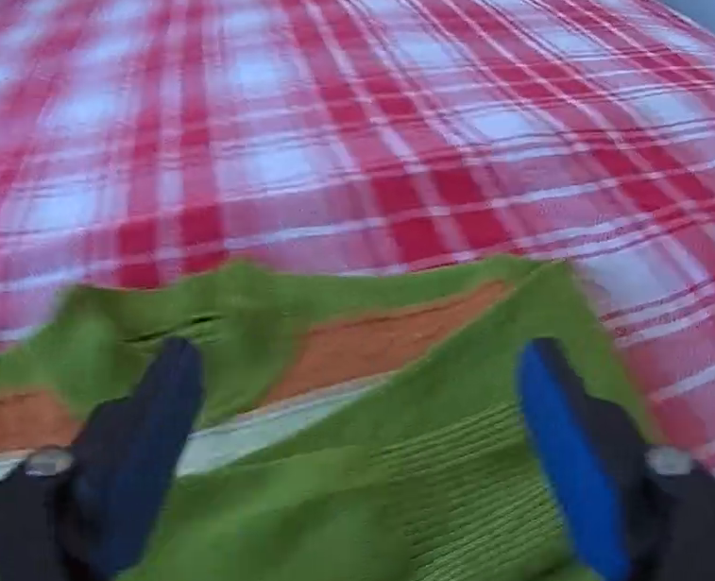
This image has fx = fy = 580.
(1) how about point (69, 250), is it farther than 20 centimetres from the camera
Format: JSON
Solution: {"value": true}
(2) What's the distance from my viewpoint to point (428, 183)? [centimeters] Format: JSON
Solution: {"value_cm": 38.6}
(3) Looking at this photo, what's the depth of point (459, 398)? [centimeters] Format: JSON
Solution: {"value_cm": 25.2}
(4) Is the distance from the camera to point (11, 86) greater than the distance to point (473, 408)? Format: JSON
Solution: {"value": true}
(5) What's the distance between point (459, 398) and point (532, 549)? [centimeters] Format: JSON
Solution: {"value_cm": 7.8}
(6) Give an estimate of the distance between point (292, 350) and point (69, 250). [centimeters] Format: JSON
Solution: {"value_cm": 17.6}
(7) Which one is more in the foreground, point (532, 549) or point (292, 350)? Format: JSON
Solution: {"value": "point (532, 549)"}
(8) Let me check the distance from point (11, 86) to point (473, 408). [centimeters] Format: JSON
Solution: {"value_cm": 60.2}
